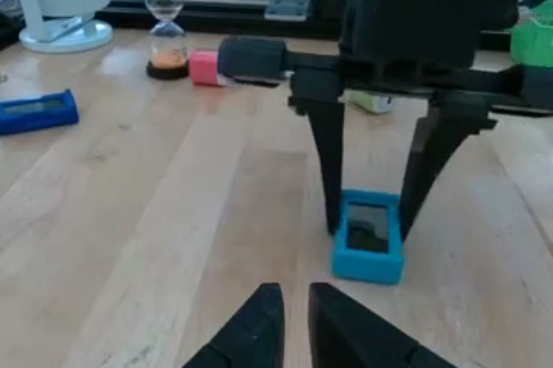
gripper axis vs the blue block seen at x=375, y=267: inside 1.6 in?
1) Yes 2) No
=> 2) No
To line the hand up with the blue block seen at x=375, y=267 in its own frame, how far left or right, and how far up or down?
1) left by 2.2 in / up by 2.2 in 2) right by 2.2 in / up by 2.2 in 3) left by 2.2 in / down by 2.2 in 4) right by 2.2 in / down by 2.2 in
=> 4) right by 2.2 in / down by 2.2 in
